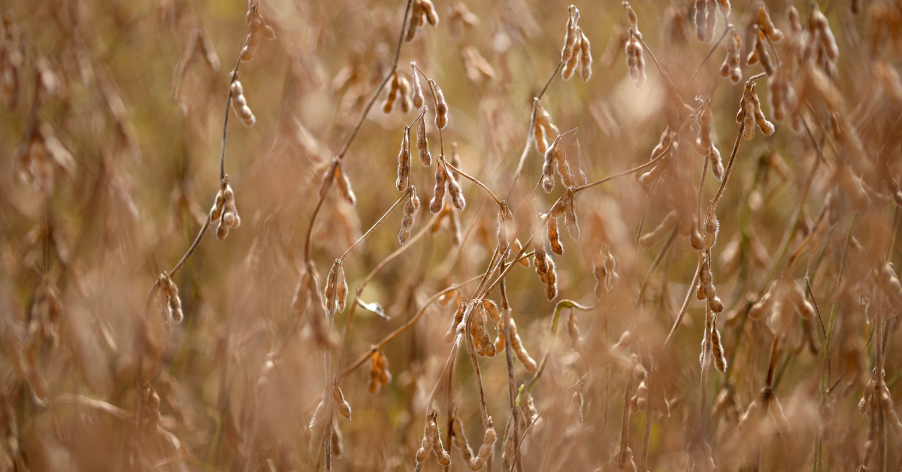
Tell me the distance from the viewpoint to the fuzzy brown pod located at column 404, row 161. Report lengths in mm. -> About 541mm.
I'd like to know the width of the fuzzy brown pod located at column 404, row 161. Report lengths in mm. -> About 9mm.
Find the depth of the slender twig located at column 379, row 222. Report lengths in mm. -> About 507mm.
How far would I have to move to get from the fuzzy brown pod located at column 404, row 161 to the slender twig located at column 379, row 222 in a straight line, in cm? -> About 5.9cm.
